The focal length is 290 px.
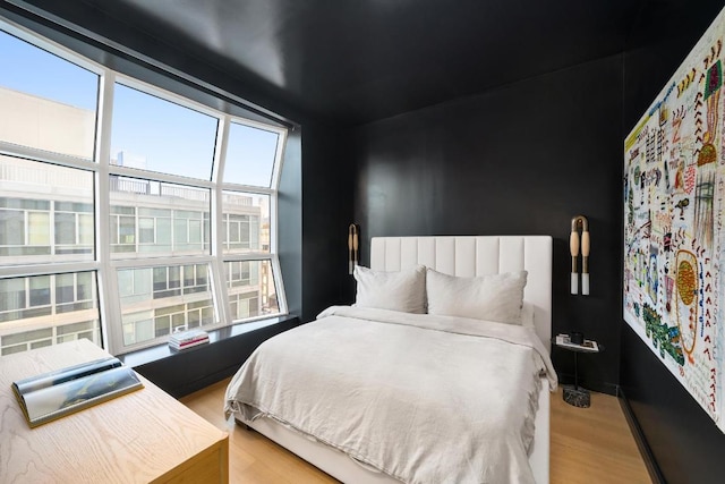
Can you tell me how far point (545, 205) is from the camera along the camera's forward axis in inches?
107

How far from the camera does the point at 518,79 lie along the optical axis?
2.80m

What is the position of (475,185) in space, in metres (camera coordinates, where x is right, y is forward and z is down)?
(1.18, 3.07, -0.59)

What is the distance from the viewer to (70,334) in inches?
87.4

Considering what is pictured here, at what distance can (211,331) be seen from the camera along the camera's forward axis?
3.01 metres

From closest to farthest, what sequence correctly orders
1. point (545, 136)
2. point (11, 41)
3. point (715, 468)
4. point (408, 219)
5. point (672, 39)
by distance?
1. point (715, 468)
2. point (672, 39)
3. point (11, 41)
4. point (545, 136)
5. point (408, 219)

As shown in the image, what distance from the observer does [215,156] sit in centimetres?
315

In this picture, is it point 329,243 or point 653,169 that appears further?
point 329,243

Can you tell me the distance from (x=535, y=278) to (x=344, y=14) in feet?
8.44

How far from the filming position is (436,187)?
3305 millimetres

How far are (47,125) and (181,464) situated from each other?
2.60m

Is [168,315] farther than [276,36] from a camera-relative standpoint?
Yes

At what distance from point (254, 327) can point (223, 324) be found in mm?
325

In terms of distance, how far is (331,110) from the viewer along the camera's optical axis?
3457 mm

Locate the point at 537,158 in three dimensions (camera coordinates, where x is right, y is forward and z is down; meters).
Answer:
(1.65, 2.76, -0.79)

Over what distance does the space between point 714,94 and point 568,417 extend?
7.04 feet

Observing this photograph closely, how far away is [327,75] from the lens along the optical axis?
2.71 meters

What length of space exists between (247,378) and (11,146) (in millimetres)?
2152

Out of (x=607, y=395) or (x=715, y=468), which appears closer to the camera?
(x=715, y=468)

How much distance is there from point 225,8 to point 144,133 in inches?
54.2

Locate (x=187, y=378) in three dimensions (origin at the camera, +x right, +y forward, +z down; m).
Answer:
(-1.49, 2.50, 1.16)

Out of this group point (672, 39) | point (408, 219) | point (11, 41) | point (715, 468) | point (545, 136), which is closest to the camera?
point (715, 468)

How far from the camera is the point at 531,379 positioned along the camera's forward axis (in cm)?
161
